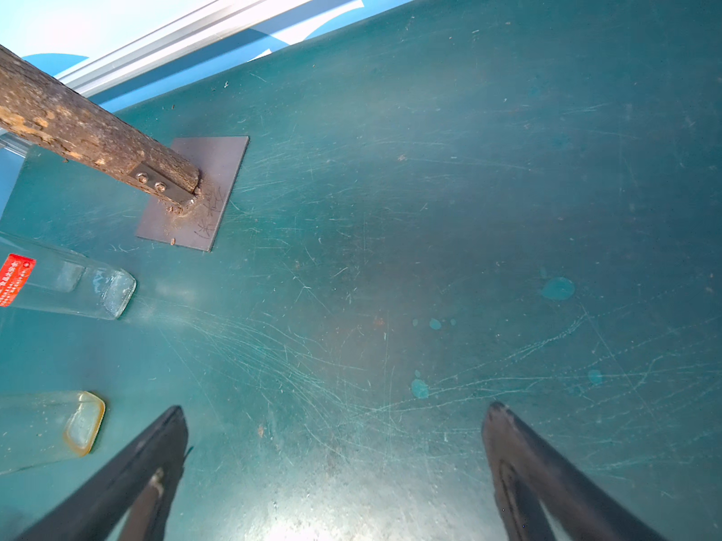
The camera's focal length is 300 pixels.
Would the gripper have to move left or right to meet the bottle located at (10, 258)? Answer in a sentence. The bottle located at (10, 258) is positioned to the gripper's left.
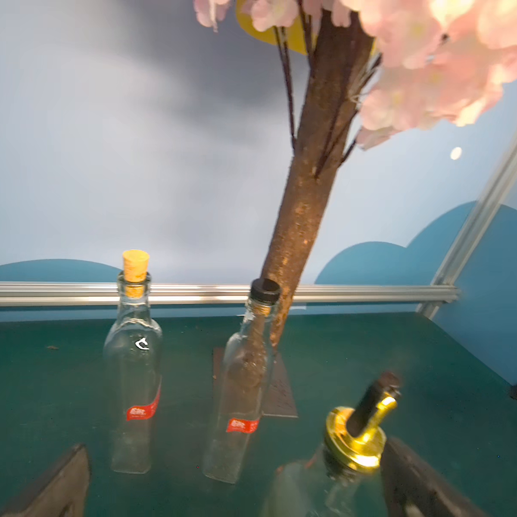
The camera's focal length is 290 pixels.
Would the gripper have to move left or right to meet the black cap located at (388, 383)? Answer in a sentence. The black cap located at (388, 383) is positioned to the gripper's right.
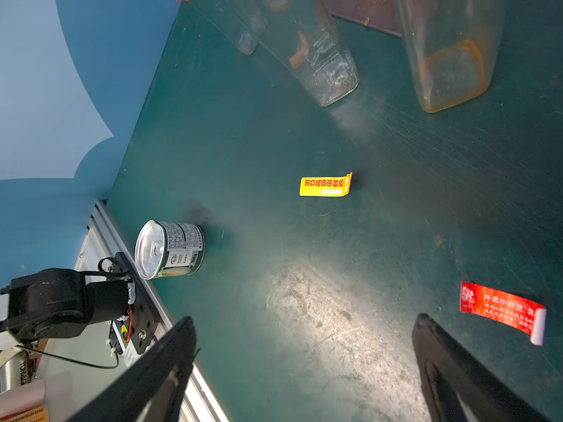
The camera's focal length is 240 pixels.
Would the gripper have to move left or right to meet the yellow label located at (316, 186)? Answer in a sentence. The yellow label located at (316, 186) is positioned to the gripper's right.
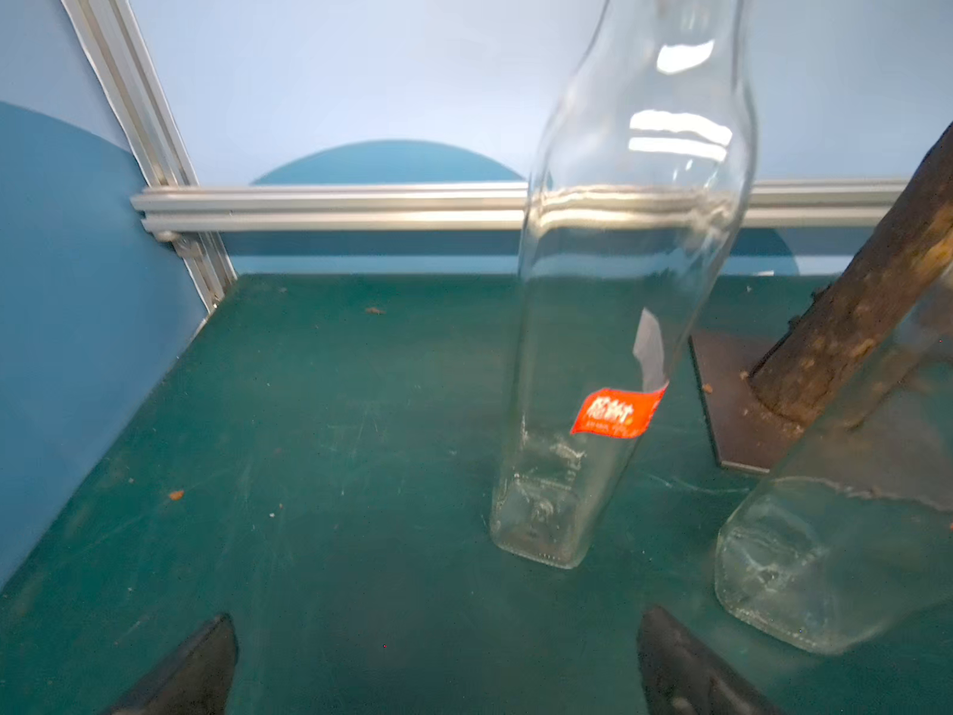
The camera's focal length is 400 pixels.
Would the gripper have to move left or right to meet the tree trunk? Answer in a sentence. The tree trunk is positioned to the gripper's right.
